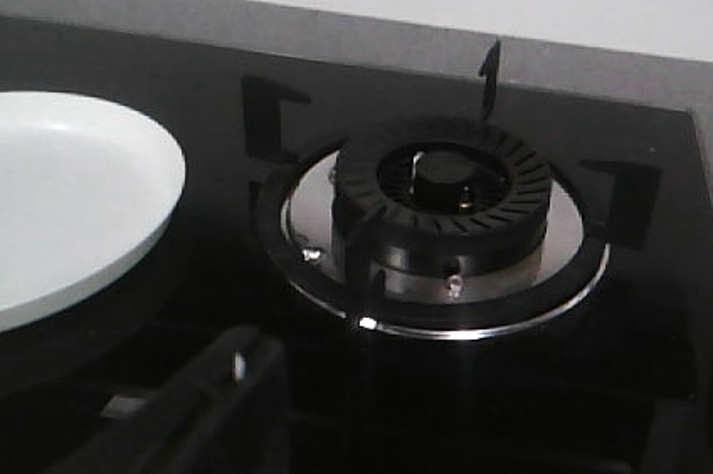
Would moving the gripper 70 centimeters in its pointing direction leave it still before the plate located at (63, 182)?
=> Nope.
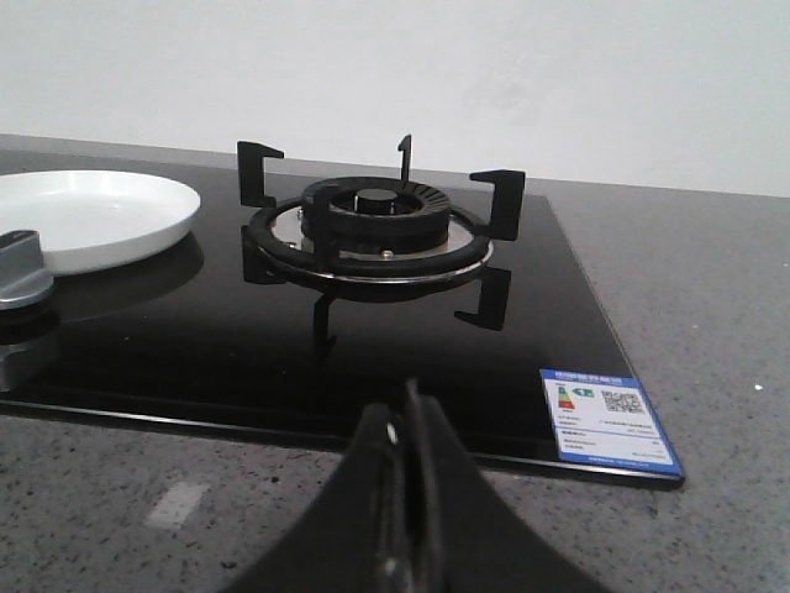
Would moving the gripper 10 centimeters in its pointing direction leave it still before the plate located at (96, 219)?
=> Yep.
